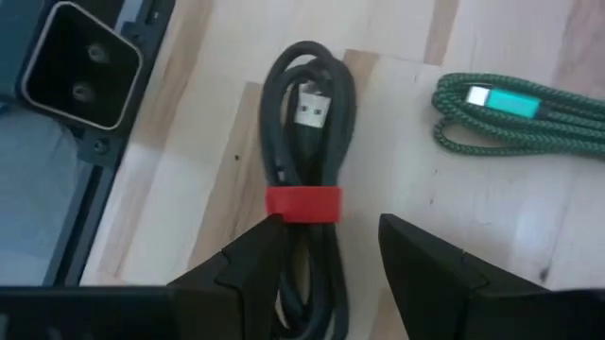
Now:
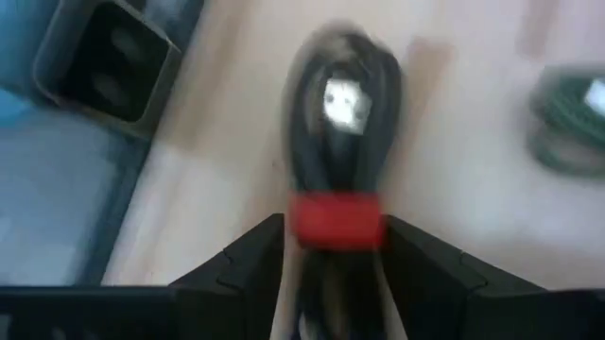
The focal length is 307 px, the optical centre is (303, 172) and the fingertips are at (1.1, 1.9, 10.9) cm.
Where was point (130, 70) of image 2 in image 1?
[105, 79]
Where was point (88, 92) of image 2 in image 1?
[68, 100]
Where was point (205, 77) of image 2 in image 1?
[174, 82]
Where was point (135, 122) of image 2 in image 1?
[112, 126]
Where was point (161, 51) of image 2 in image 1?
[132, 61]
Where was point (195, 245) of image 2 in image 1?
[167, 235]
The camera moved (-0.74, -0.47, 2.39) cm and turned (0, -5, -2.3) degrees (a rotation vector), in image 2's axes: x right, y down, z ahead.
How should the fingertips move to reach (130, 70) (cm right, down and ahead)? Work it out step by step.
Same point in image 1: (105, 79)
Lens distortion: small, but there's too little parallax to triangulate reliably
Depth by eye ≈ 12.1 cm
Right of the camera = (x - centre x) * depth / focal length = (130 - 303) * 12.1 / 307 = -6.8 cm
Down from the camera = (y - centre y) * depth / focal length = (70 - 172) * 12.1 / 307 = -4.0 cm
Offset = (right, down, depth) - fingertips = (-6.8, -4.0, 12.1) - (1.1, 1.9, 10.9) = (-7.9, -5.9, 1.2) cm
Between the fingers? no
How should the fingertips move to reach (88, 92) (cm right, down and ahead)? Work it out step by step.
Same point in image 1: (68, 100)
Lens distortion: small
With the camera's turn undone = (68, 100) rotated by (0, 5, 2.3) degrees = (111, 96)
Disparity in x = 111 - 88 = 23 px
Pixels from centre = 111 - 303 = -192 px
Depth = (focal length * move right - pixels from centre * move ahead) / disparity = (307 * (-0.74) - (-192) * 2.39) / 23 = (-227.18 - (-458.88)) / 23 = 231.7 / 23 = 10.1 cm
Right of the camera = (x - centre x) * depth / focal length = (88 - 303) * 10.1 / 307 = -7.1 cm
Down from the camera = (y - centre y) * depth / focal length = (92 - 172) * 10.1 / 307 = -2.6 cm
Offset = (right, down, depth) - fingertips = (-7.1, -2.6, 10.1) - (1.1, 1.9, 10.9) = (-8.2, -4.5, -0.8) cm
Between the fingers? no
